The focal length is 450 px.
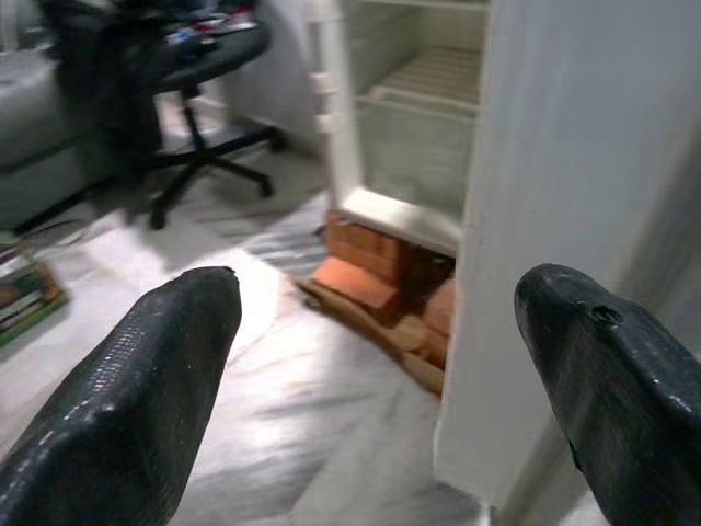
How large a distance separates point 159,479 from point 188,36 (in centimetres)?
123.8

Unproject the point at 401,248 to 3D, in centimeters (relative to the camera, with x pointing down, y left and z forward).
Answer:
(-3.2, -10.0, 96.5)

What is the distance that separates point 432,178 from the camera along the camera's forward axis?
89.3 centimetres

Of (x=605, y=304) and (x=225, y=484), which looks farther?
(x=225, y=484)

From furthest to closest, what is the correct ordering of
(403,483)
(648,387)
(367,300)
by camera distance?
(367,300) → (403,483) → (648,387)

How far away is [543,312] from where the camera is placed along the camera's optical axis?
86mm

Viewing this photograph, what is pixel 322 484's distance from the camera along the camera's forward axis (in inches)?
31.29

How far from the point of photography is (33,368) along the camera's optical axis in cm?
100.0

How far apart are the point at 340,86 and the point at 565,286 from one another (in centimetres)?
82.8

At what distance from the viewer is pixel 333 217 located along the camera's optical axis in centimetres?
102.0

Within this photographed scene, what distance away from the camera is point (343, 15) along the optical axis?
2.554ft

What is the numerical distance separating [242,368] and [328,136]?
1.720ft

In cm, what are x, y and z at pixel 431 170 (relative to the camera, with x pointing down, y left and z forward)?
(-18.4, -15.1, 88.5)

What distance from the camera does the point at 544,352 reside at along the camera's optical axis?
8.8 cm

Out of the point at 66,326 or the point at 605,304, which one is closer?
the point at 605,304

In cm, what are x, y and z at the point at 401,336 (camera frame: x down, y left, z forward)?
(16.3, -10.2, 98.3)

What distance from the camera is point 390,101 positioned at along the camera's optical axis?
85.4 cm

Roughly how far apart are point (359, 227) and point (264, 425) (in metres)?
0.456

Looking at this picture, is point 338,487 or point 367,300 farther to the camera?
point 367,300

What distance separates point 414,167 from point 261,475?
0.659 meters

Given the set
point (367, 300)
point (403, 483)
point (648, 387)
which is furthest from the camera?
point (367, 300)

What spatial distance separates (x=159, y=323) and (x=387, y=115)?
2.815 feet

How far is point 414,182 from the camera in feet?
3.031
